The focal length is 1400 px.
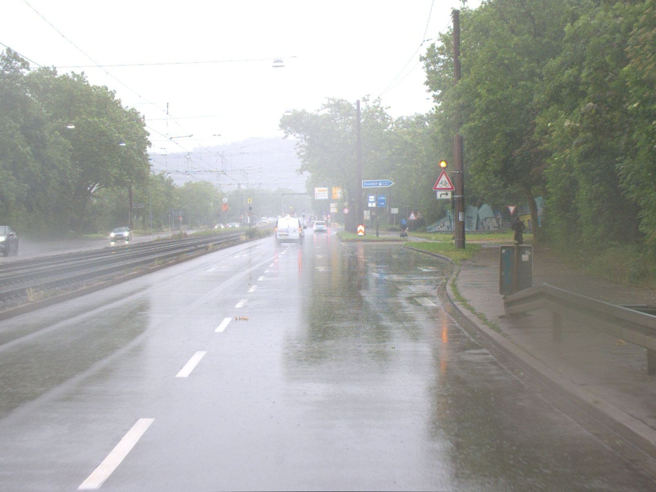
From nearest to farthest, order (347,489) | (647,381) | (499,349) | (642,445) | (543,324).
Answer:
(347,489), (642,445), (647,381), (499,349), (543,324)

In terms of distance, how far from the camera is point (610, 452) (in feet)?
31.9

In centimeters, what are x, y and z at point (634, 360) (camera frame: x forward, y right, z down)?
(1481, 323, 119)

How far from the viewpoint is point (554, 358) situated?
15194mm

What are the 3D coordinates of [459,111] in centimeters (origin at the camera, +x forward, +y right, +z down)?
(6427, 602, -611)

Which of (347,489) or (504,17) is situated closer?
(347,489)

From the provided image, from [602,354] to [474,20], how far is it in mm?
64780

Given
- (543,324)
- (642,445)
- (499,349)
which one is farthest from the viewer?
(543,324)

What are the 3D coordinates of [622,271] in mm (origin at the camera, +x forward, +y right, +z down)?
(33891, 7098, 615)

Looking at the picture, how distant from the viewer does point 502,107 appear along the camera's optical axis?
6152 cm

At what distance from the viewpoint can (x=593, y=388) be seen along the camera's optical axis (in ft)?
41.7

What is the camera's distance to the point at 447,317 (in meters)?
69.4

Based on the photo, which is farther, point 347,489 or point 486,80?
point 486,80

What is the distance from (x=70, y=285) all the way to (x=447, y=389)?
40.7 m

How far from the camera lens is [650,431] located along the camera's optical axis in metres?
9.99

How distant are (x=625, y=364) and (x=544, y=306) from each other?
4.26m

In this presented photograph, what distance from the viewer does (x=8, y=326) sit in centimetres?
2048

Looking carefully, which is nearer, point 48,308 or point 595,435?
point 595,435

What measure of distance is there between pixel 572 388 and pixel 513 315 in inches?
340

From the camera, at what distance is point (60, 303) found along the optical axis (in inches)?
1035

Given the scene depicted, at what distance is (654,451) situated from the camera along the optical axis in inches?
367

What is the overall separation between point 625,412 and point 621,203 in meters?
26.1

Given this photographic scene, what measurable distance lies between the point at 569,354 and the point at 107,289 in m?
17.9
